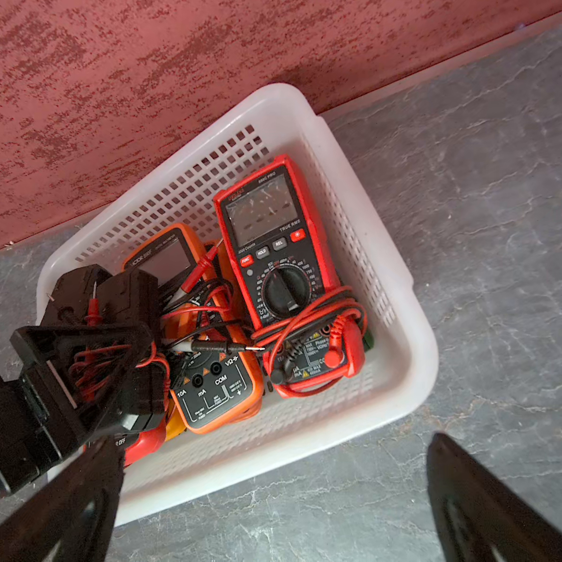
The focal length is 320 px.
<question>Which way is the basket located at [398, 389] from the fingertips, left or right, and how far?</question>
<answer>7.6 centimetres to the right</answer>
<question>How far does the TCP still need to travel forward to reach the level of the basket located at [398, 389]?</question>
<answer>~7.7 centimetres</answer>
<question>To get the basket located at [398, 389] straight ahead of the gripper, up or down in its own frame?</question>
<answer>down</answer>
